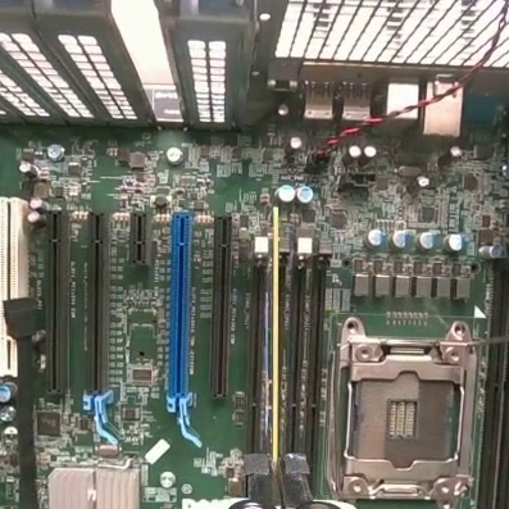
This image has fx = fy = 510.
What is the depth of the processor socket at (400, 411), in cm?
27.0
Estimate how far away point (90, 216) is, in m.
0.24
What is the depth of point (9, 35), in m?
0.15
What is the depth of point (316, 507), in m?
0.12
